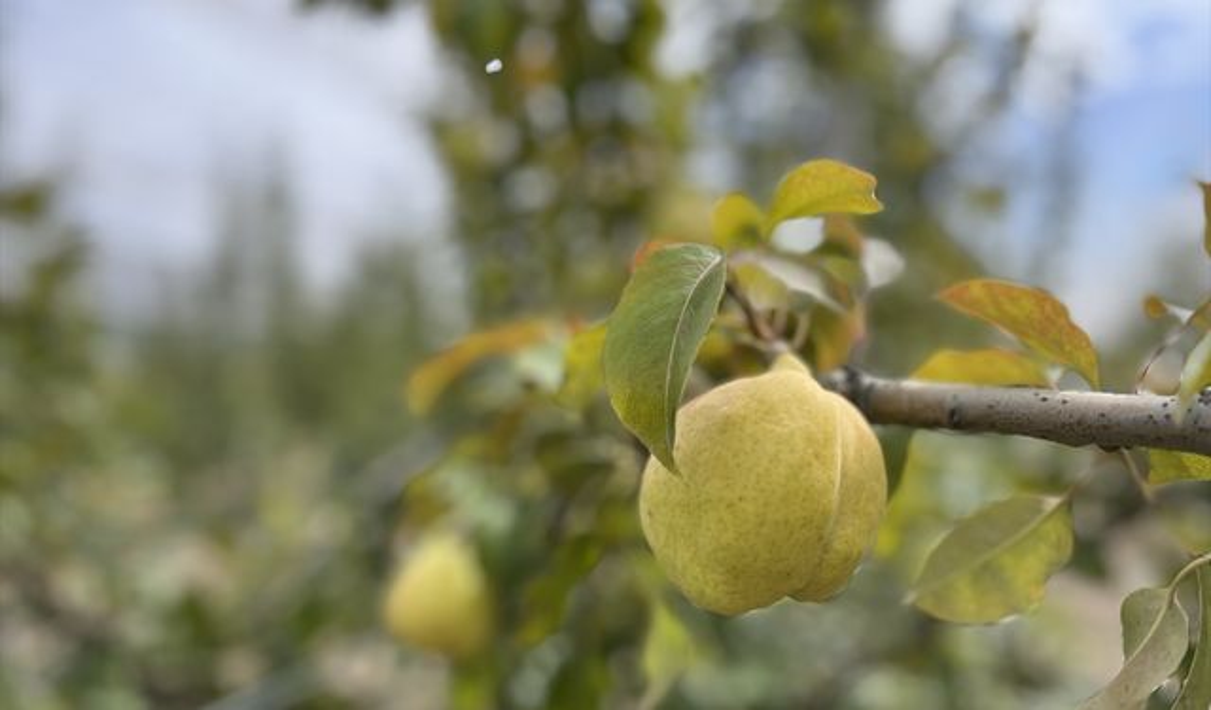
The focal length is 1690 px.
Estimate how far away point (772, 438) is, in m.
0.509
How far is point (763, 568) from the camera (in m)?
0.501
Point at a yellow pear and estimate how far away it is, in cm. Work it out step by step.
Position in the image: (765, 493)
Endpoints: (678, 585), (848, 402)
Size in the image = sqrt((848 - 678)^2 + (585 - 402)^2) = 250 px
Actual size ≈ 7.5 cm
Distance = focal length * actual size / size in the image = 1690 * 7.5 / 250 = 50.7 cm
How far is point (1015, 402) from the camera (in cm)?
50.1
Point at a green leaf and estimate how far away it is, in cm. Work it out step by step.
Position in the image: (661, 339)
Endpoints: (636, 434), (685, 245)
Size in the image = sqrt((685 - 636)^2 + (434 - 245)^2) = 195 px
Actual size ≈ 5.7 cm
Distance = focal length * actual size / size in the image = 1690 * 5.7 / 195 = 49.4 cm
